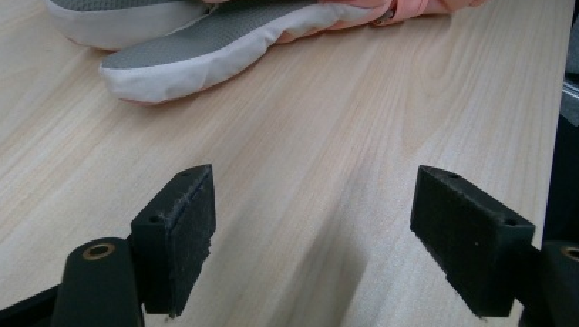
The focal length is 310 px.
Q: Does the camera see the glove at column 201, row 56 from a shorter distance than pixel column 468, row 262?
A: no
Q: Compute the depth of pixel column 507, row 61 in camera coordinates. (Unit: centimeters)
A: approx. 18.6 cm
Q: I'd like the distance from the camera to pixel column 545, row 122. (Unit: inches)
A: approx. 6.7 in
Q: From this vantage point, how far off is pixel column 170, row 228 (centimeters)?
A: approx. 6.4 cm
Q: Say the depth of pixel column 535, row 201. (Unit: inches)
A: approx. 5.8 in
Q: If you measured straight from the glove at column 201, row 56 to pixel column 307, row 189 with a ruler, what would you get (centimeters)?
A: approx. 7.1 cm
